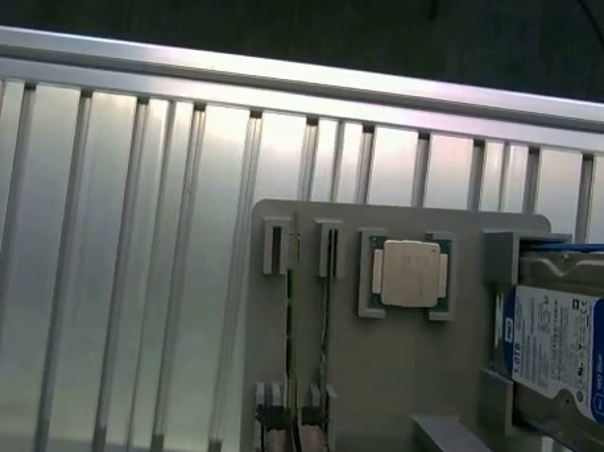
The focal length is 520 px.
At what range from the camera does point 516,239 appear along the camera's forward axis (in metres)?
0.327

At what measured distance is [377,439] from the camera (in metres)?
0.349

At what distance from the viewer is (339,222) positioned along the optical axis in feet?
1.128

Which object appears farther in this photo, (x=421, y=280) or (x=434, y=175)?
(x=434, y=175)

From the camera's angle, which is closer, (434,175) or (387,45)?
(434,175)

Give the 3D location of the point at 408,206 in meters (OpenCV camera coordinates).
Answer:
(0.072, -0.014, 0.362)

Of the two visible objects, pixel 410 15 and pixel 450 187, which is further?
pixel 410 15

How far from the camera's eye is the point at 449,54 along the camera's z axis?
1244 mm

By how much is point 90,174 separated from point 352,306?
0.201 m

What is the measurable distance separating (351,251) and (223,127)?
12.3cm

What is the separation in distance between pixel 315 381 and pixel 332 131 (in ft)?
0.563

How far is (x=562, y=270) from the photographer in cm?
28.5

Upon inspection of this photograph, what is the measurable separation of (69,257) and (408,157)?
0.245m

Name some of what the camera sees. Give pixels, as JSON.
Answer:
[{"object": "ram", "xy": [293, 341]}]

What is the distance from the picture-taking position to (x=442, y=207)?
0.369m

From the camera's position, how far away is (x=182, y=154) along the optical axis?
0.357 m

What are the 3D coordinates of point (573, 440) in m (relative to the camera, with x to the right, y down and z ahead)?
(0.135, 0.108, 0.267)

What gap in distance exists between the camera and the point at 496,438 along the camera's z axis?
0.356 m
